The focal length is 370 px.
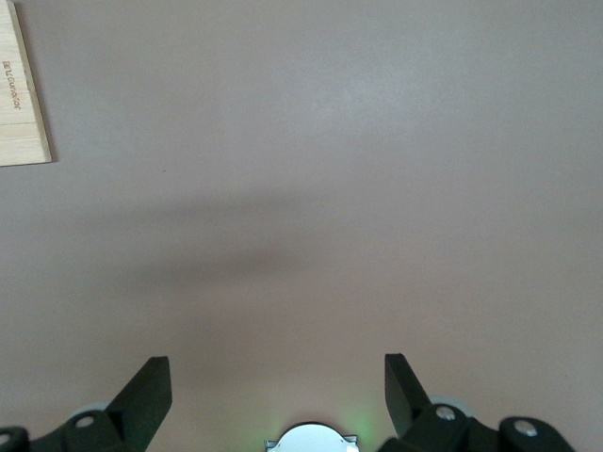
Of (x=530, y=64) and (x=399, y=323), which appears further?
(x=399, y=323)

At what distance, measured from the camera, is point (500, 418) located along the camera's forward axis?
712mm

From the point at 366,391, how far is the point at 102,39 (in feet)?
2.499

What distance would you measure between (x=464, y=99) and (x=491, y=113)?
0.049 m

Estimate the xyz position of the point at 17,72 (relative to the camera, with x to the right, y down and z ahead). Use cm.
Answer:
(-44.4, -24.0, 56.1)

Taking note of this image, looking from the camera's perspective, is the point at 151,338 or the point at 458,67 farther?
the point at 151,338

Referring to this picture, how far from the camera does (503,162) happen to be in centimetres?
59.8

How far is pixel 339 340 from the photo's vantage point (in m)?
0.676

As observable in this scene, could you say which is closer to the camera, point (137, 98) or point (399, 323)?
point (137, 98)

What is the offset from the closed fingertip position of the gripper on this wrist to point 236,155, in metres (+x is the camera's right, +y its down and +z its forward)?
(-0.101, -0.178, 0.437)

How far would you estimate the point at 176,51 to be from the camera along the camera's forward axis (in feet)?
1.849

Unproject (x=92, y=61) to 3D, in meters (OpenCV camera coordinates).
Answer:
(-0.332, -0.261, 0.568)

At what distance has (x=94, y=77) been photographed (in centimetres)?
57.4

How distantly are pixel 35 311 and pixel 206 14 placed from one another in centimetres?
60.6

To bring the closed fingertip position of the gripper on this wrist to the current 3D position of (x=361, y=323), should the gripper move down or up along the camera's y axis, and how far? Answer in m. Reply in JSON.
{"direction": "down", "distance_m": 0.116}

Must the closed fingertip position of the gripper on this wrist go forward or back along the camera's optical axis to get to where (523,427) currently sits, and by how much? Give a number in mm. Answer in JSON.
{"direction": "back", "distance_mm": 69}

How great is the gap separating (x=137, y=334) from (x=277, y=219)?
1.136ft

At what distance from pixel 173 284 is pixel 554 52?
73.1 cm

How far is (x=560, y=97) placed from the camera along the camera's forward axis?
22.53 inches

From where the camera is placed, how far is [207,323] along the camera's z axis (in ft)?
2.202

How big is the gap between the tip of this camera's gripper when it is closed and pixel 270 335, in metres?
0.533

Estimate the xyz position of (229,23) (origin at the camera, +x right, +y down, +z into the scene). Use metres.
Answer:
(-0.114, -0.313, 0.553)

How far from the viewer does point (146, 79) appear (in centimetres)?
57.4

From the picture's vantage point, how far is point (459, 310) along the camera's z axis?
2.165 feet

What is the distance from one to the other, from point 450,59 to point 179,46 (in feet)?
1.384
